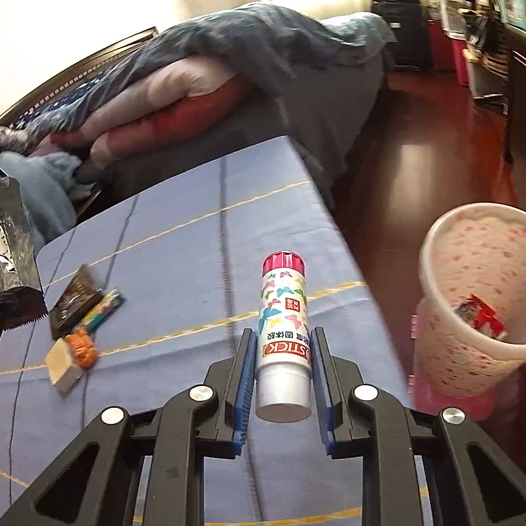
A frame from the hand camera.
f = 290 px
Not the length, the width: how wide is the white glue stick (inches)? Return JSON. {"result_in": 0.8}
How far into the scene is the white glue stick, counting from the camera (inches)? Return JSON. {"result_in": 4.3}
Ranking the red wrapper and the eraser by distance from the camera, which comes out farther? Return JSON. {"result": "red wrapper"}
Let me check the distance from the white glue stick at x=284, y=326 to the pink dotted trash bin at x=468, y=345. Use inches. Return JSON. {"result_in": 9.2}
